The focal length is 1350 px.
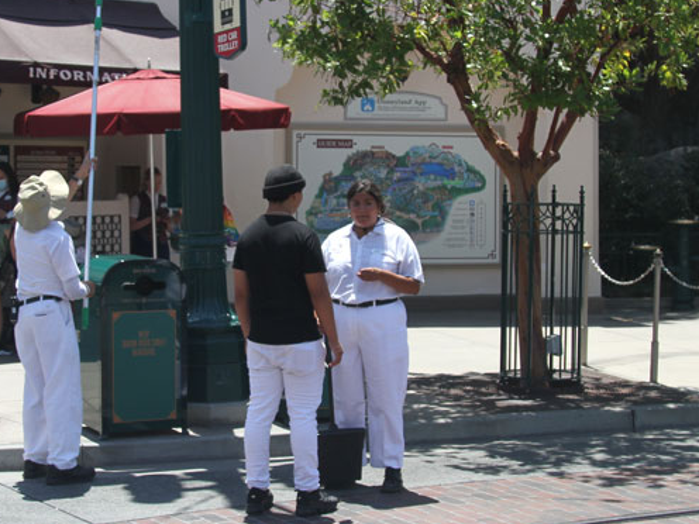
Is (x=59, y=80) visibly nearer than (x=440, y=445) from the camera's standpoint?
No

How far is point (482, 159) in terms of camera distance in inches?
657

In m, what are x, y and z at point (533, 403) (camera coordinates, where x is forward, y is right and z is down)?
(10.77, 1.43, 1.10)

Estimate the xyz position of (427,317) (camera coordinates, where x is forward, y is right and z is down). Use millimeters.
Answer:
(16273, 925, 657)

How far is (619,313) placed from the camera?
1751 cm

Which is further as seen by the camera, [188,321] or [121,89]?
[121,89]

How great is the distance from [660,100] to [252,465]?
19.8 metres

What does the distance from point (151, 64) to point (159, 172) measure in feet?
6.87

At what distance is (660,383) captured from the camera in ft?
39.4

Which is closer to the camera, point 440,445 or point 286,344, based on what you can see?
point 286,344

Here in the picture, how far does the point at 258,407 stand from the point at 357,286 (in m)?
1.06

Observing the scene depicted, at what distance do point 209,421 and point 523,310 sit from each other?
3.09 meters

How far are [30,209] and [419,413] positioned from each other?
12.2 ft

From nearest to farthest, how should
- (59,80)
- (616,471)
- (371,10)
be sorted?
(616,471), (371,10), (59,80)

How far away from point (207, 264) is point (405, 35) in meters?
2.39

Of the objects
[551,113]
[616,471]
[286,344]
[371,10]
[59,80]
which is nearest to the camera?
[286,344]

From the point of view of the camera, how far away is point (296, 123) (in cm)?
1587

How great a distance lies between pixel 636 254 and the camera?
18718 mm

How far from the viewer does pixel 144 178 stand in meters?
15.5

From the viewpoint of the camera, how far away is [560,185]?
1673 centimetres

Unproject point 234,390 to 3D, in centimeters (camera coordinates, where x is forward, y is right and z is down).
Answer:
(949, -80, 90)

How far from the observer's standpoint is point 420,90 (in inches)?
643

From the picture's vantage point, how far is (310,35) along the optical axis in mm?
10600
